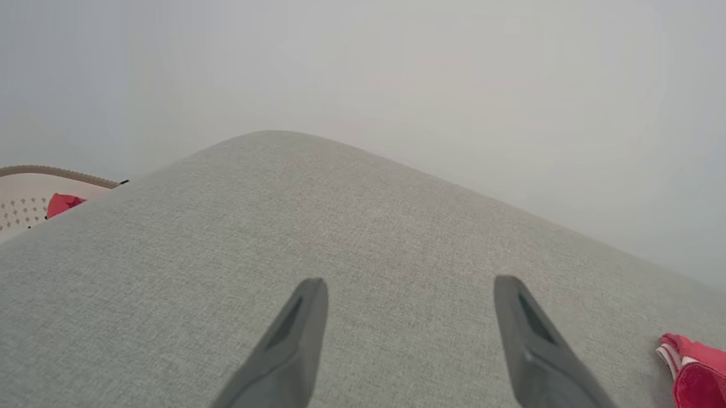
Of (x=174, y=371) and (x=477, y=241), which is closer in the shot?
(x=174, y=371)

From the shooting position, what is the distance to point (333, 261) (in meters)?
0.30

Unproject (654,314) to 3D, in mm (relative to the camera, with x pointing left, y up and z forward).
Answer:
(-230, -87, 301)

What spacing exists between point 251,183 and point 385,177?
130 mm

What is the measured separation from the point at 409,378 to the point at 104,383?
15.4 centimetres

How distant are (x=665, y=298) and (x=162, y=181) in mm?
431

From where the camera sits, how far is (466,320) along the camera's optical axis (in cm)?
27.2

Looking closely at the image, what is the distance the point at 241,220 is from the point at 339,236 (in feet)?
0.24

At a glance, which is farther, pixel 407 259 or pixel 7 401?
pixel 407 259

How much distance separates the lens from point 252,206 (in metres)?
0.35

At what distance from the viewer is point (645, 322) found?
0.29m

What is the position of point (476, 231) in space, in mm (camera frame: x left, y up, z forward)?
(-101, -24, 365)

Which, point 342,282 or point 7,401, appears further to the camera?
point 342,282

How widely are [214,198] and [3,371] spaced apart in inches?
6.77

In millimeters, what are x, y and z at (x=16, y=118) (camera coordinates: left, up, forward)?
(528, 131, 695)

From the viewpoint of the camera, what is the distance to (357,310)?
26.8cm

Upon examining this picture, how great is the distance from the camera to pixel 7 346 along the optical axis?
0.738 ft

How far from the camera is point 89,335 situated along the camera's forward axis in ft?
0.77

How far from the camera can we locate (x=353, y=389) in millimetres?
225

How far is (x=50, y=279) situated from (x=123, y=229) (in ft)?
0.18

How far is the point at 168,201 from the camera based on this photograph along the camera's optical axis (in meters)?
0.34
